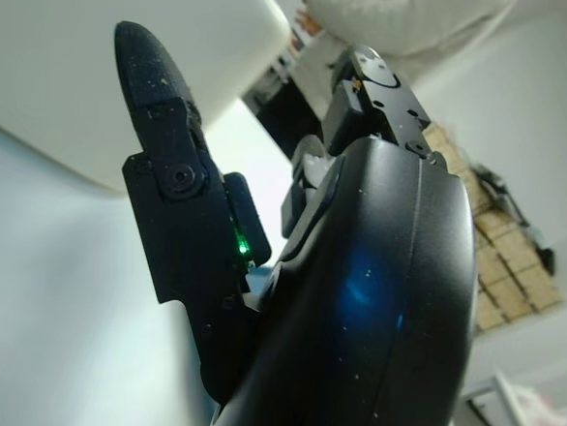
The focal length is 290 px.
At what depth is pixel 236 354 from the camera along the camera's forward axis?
0.07 meters

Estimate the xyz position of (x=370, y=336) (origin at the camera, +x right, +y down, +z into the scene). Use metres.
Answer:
(0.016, 0.023, 0.056)

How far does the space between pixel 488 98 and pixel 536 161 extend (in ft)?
2.83

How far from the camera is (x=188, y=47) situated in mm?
139

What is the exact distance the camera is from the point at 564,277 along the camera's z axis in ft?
11.48

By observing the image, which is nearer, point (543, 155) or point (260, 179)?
point (260, 179)

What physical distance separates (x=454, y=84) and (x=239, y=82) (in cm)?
367.1

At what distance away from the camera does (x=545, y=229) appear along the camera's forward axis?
11.340 feet

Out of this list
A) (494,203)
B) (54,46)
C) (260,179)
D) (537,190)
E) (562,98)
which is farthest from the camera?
(494,203)

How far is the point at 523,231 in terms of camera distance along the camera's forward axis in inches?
144.05

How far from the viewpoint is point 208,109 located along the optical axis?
16.9 cm

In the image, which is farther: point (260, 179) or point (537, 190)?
point (537, 190)

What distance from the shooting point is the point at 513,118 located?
10.001 ft

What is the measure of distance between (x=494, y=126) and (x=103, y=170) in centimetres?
389.8

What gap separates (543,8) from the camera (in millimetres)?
2489

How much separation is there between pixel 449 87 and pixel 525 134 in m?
0.91

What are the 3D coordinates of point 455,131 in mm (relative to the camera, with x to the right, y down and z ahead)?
(1920, -918, 3324)

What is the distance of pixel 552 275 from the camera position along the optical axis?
3631mm

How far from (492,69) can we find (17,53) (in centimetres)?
377.0

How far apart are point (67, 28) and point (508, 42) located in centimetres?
372.8

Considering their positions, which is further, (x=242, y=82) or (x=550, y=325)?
(x=550, y=325)

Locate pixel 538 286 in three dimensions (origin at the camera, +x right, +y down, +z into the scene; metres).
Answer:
(3.149, 0.901, 3.725)

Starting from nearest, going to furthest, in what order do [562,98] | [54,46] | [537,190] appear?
[54,46]
[562,98]
[537,190]
